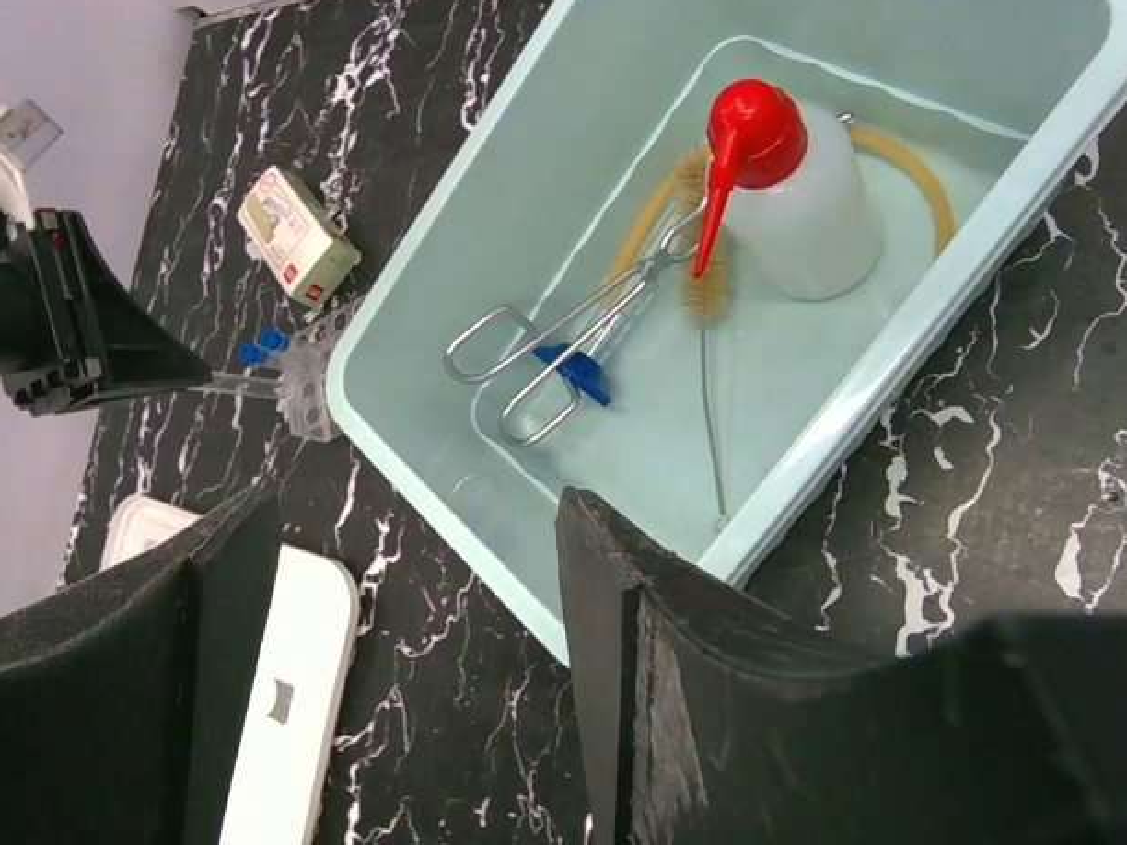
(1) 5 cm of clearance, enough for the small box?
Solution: No
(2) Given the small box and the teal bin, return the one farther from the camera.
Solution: The small box
